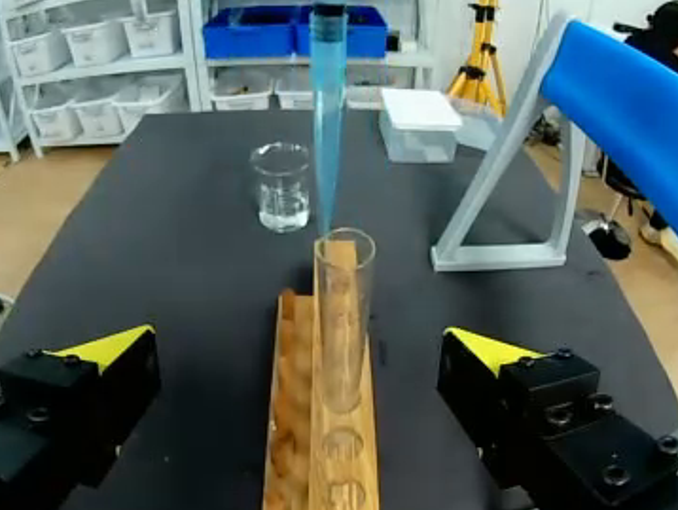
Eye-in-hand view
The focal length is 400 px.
Question: How far away does the spot at column 76, row 186 sit from the point where this was shot, in m?
Answer: 1.74 m

Question: What's the camera depth reading for the spot at column 627, row 323, in m?
Answer: 0.35 m

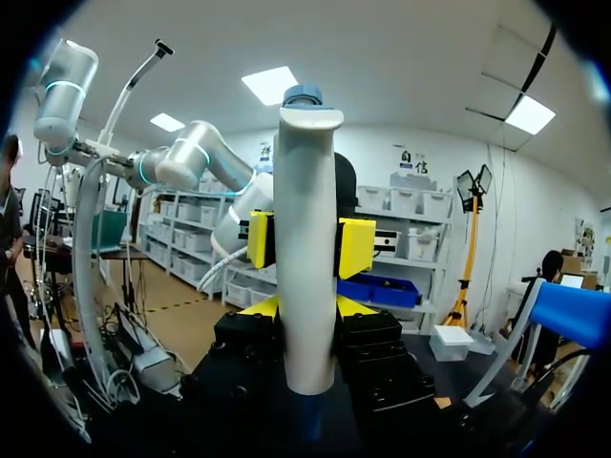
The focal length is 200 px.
Question: How far away does the spot at column 371, row 137 sit from the point where this was shot, in m?
Answer: 2.38 m

Question: What's the camera depth reading for the spot at column 416, row 331, in m?
Answer: 1.64 m

